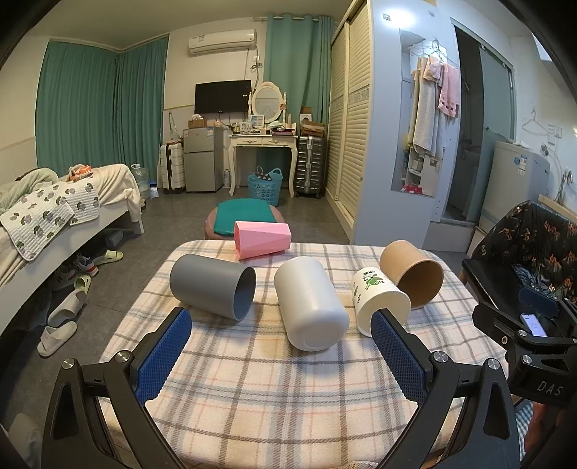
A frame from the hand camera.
Operator: 14 cm of clearance, enough for the gray cup @ column 213, row 285?
Robot: Yes
Operator: Check which of the white cup @ column 310, row 303 and the pink cup @ column 261, row 239 is farther from the camera.
Robot: The pink cup is deeper.
Operator: Which of these two is further from the camera: the table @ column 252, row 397, the gray cup @ column 213, row 285?
Robot: The gray cup sits farther back.
